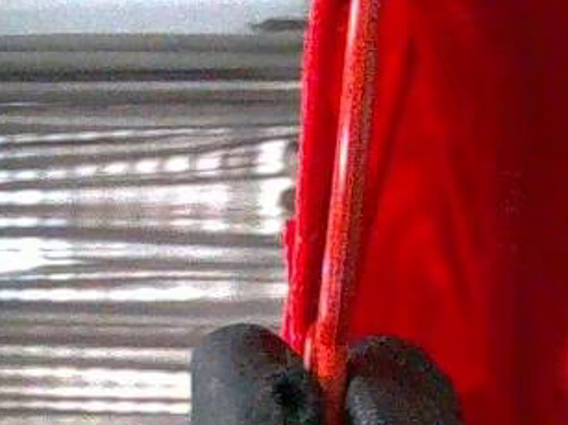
**Question:** How far is the spot at (352, 411) from where the picture was taken (cm)? Just the number.
**Answer:** 7.6

**Question:** How far is the spot at (258, 364) from where the picture was taken (cm)? Just the number.
**Answer:** 7.6

**Question:** How far is the spot at (441, 244) from where the picture was taken (cm)? Just the number.
**Answer:** 16.6

**Question:** How far is the spot at (448, 263) from where the picture was taken (cm)? Just the number.
**Answer:** 16.7

**Question:** How far is the spot at (481, 250) from where the picture was taken (cm)? Just the number.
**Answer:** 16.7

**Question:** How far is the spot at (457, 320) from where the picture was taken (cm)? Just the number.
**Answer:** 16.8

**Question:** Compute the depth of the spot at (359, 2) in camera coordinates. [cm] Just the number.
**Answer:** 8.3

